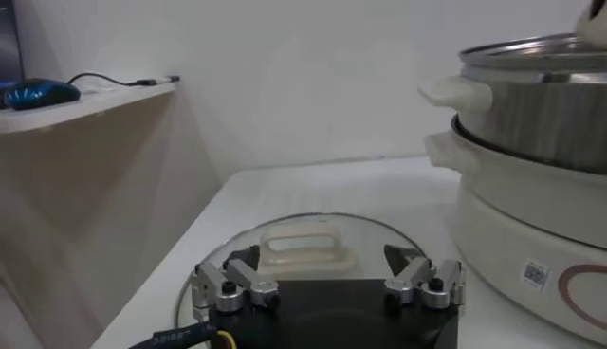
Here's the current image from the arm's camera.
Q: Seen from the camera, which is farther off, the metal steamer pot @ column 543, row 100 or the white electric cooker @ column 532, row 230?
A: the white electric cooker
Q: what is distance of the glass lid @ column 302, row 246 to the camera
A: 34.0 cm
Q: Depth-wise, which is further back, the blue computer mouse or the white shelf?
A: the blue computer mouse
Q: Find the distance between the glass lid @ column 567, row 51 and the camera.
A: 35.9 cm
